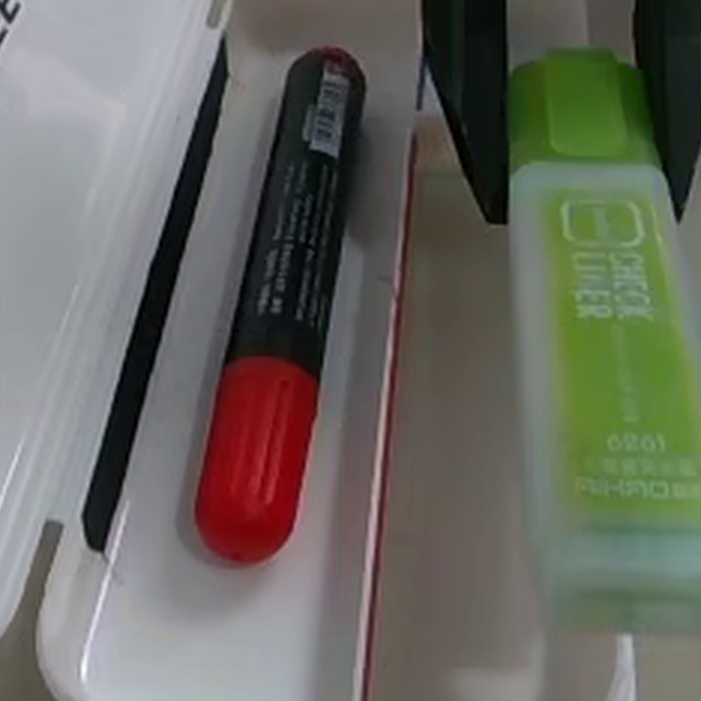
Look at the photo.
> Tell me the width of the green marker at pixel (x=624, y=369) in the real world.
~2.4 centimeters
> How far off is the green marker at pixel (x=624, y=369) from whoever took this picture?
~15.3 centimeters
